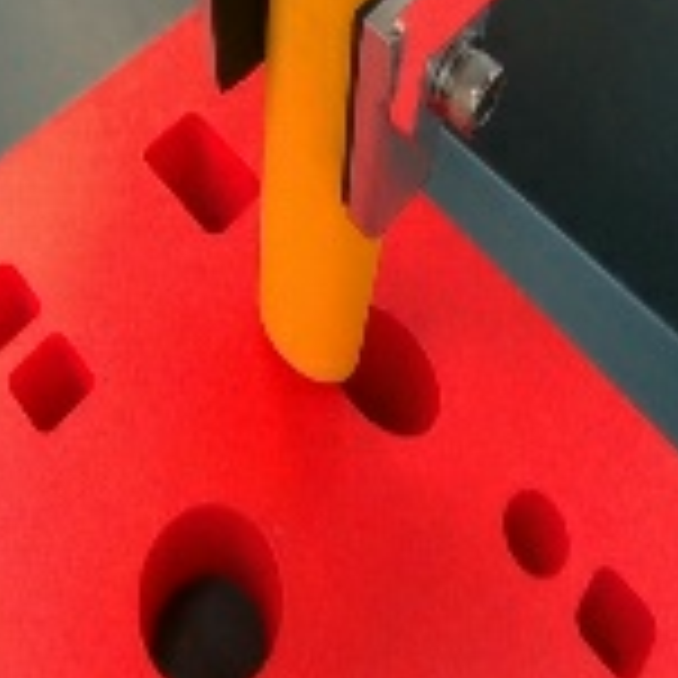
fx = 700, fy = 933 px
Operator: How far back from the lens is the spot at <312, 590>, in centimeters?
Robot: Depth: 18.2 centimeters.
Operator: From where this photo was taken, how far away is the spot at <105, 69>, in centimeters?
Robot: That's 29.6 centimeters.
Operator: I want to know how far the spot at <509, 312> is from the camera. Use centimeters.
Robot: I'd estimate 22.5 centimeters.
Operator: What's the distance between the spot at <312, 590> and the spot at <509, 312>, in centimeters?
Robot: About 9.1 centimeters.
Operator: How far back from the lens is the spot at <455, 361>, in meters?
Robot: Roughly 0.214 meters.
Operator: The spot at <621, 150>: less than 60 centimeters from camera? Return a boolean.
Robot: True
